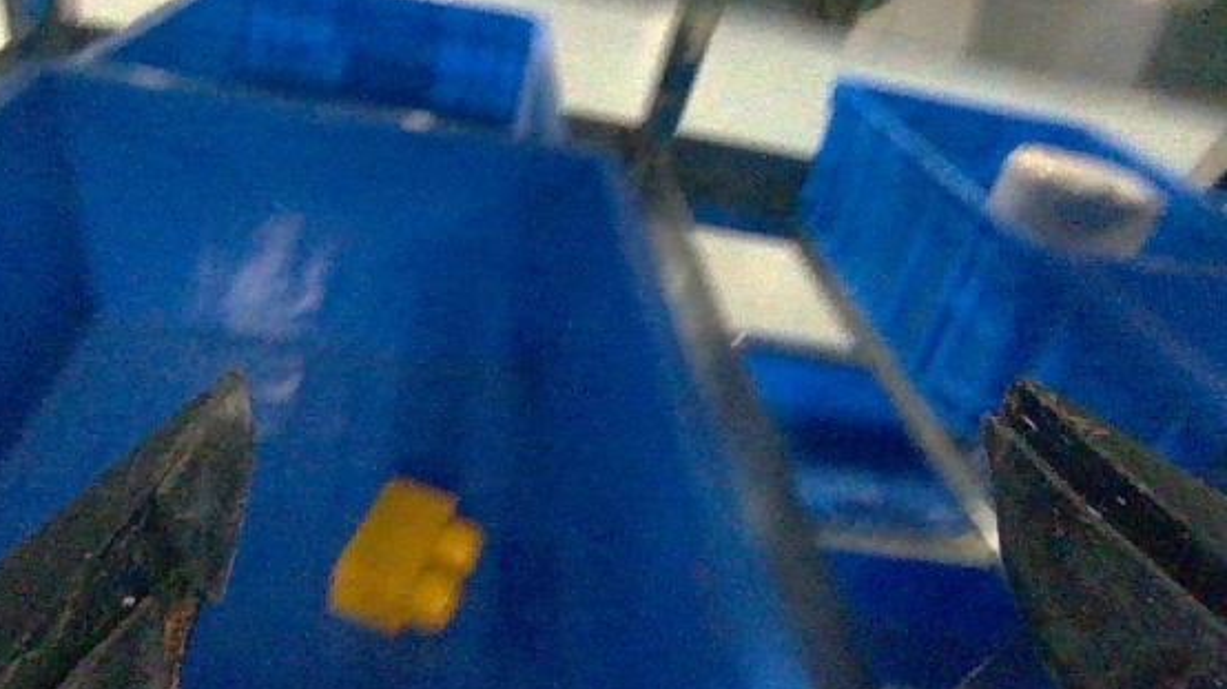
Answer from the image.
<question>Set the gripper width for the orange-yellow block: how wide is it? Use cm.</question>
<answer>6.0 cm</answer>
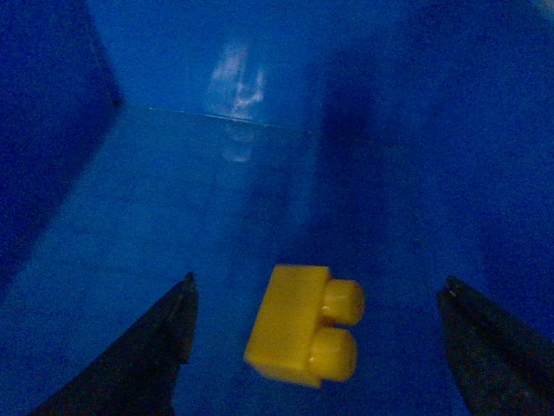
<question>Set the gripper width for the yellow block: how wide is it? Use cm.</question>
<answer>5.6 cm</answer>
